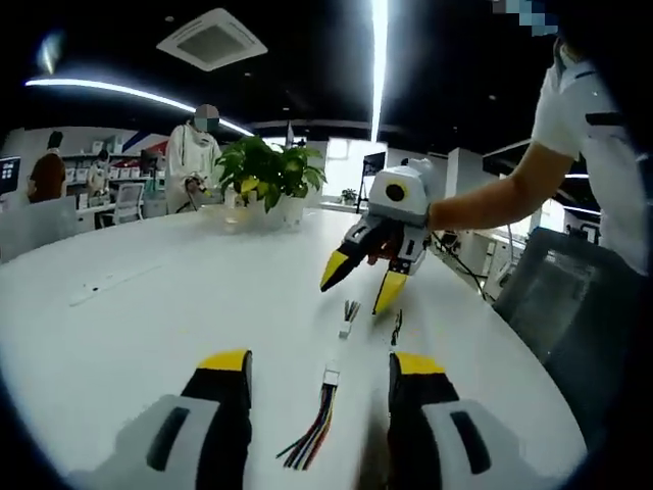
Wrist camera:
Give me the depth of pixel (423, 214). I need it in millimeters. About 237 millimeters.
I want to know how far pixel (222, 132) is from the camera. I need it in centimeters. About 495.4 centimeters.
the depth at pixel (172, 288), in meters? About 0.234 meters.
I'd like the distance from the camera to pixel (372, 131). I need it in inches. About 165.4 inches.
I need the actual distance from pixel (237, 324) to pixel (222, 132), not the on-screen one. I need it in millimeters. About 6562 millimeters.
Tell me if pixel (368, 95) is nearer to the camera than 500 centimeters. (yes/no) Yes.
